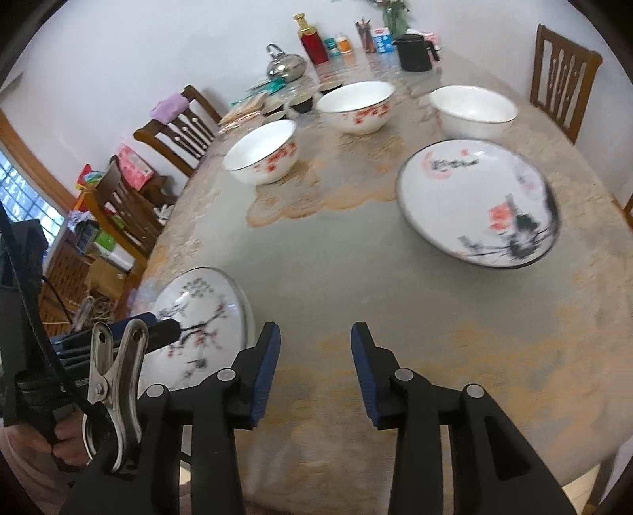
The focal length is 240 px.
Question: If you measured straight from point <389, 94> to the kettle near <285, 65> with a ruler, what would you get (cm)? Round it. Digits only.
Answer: 60

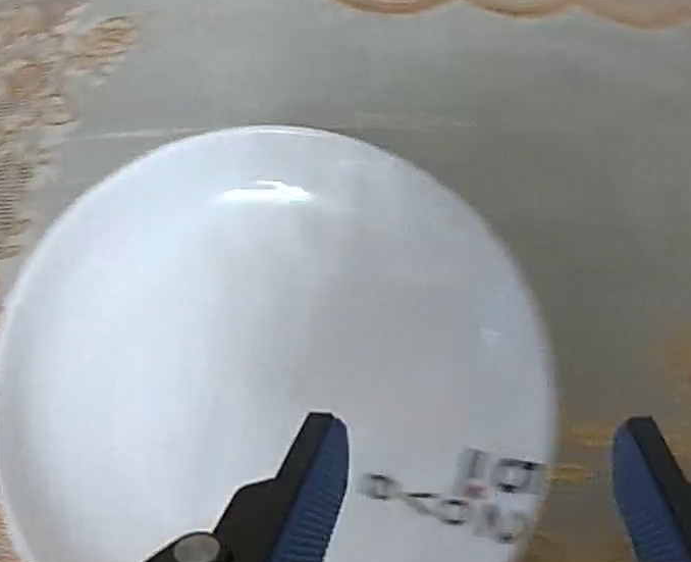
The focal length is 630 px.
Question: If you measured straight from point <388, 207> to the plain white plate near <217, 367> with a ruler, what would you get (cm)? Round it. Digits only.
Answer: 8

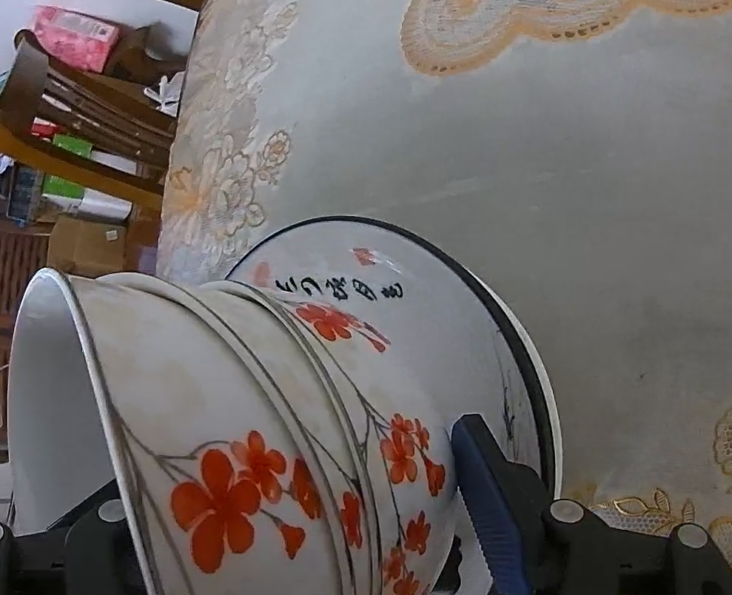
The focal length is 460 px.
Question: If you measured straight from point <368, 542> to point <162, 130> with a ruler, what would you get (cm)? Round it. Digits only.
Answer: 100

